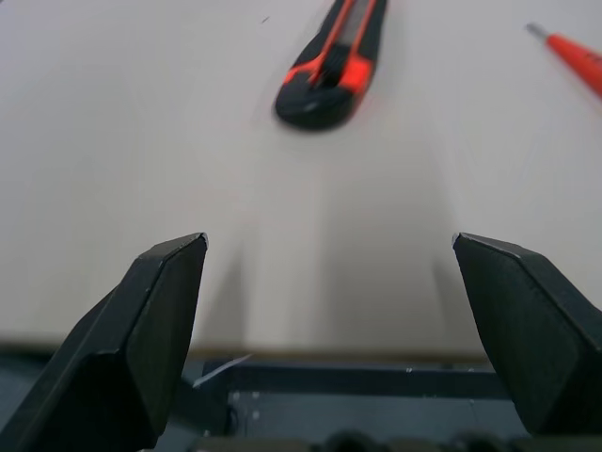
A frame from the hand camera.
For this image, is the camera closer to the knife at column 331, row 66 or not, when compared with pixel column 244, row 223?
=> Nope.
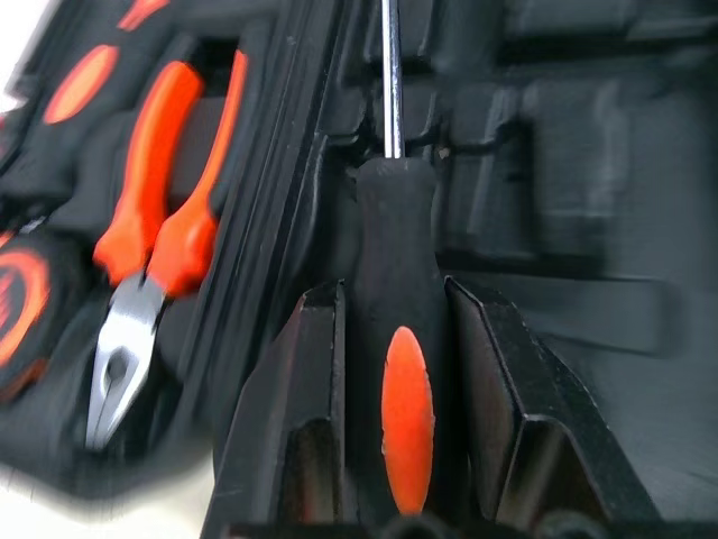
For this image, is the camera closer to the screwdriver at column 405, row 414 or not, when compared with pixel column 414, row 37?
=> Yep.
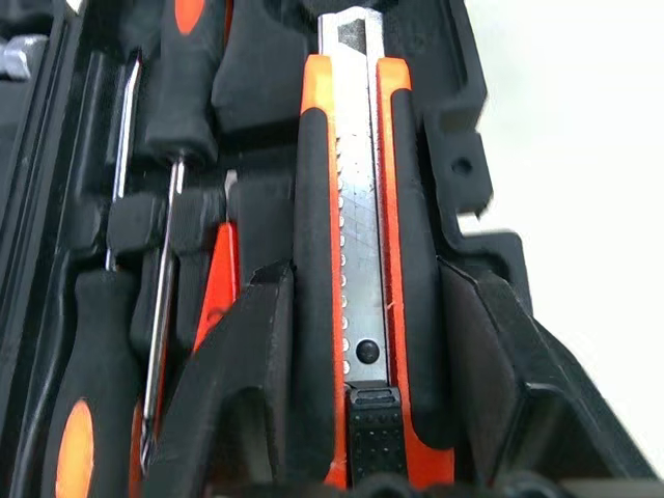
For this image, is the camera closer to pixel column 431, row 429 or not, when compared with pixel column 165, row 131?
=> Yep.
